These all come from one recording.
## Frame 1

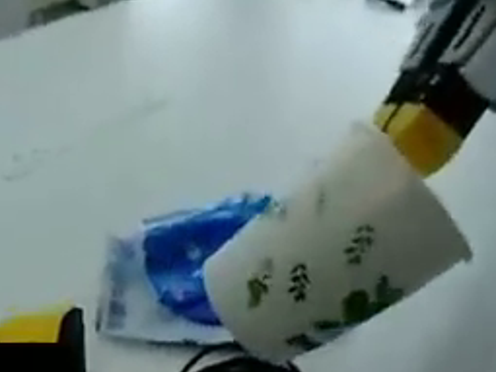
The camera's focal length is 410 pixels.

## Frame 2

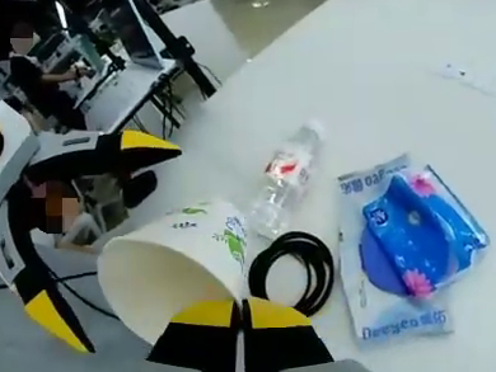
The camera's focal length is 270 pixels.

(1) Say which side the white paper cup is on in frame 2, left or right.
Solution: Left.
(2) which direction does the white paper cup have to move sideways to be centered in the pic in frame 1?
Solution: Left.
